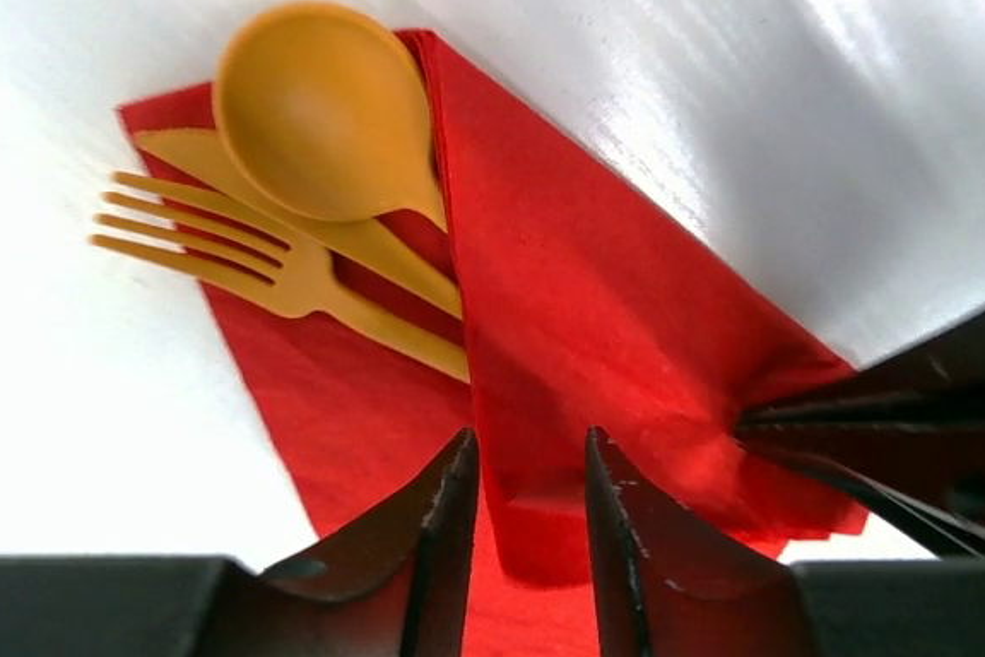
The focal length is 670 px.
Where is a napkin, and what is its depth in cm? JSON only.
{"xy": [604, 317], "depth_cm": 16.6}
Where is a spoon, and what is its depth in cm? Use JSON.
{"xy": [322, 112], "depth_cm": 14.1}
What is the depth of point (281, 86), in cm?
13.8
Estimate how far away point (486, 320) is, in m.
0.17
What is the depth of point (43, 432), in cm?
18.1
